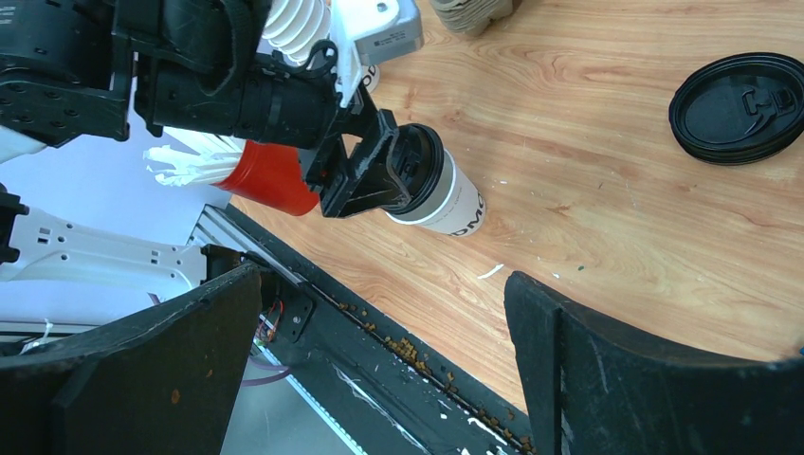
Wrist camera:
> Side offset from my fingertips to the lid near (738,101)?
right: 29.4 centimetres
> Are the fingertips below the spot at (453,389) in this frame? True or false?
false
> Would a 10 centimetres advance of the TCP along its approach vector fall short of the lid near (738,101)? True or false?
true
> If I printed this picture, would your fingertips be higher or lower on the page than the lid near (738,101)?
lower
